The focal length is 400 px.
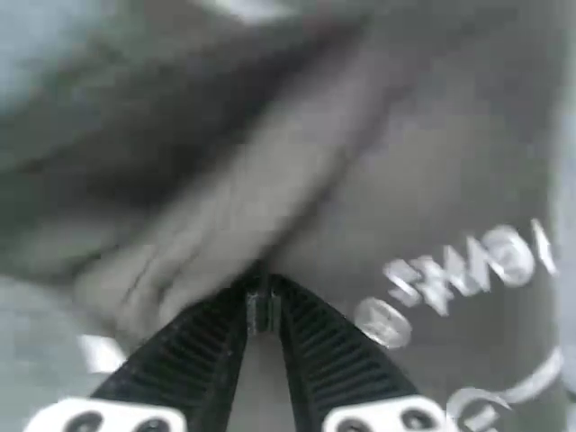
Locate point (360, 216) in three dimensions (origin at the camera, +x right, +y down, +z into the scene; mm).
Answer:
(21, 0, 132)

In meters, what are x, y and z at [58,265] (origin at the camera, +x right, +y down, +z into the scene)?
(-0.080, 0.017, 0.137)

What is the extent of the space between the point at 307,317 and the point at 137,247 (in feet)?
0.213

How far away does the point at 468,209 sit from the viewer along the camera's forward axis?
0.433ft

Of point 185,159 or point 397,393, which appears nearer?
point 397,393

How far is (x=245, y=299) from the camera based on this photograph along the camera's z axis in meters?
0.118

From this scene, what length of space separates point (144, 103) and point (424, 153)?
0.085 meters

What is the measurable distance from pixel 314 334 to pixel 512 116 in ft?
0.290

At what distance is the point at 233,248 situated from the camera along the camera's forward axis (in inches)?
5.16

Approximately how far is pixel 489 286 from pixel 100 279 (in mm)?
133

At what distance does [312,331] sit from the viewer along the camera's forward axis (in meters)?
0.103

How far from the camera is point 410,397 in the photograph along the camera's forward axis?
0.080 m

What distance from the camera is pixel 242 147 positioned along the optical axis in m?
0.125

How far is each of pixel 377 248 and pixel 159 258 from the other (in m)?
0.072

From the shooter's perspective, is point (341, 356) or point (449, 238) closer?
point (341, 356)

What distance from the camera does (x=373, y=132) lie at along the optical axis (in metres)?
0.124

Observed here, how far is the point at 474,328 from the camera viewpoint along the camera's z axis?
0.146 m

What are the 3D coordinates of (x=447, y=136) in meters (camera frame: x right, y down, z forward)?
(0.046, -0.025, 0.125)

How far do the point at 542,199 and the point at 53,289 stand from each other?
0.543ft

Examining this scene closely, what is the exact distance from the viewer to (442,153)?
0.414 feet
